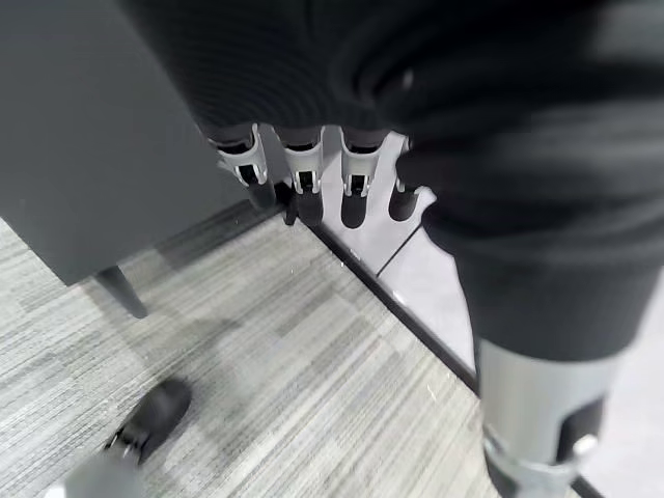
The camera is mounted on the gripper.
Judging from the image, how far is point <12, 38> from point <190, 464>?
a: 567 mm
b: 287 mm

a: 567 mm

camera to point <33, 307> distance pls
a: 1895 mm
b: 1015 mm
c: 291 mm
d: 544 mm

d: 544 mm

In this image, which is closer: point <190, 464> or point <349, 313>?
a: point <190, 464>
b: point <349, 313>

a: point <190, 464>

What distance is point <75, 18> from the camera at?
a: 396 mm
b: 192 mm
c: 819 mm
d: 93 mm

b: 192 mm

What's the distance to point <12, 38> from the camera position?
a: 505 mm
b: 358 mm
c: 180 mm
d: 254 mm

c: 180 mm

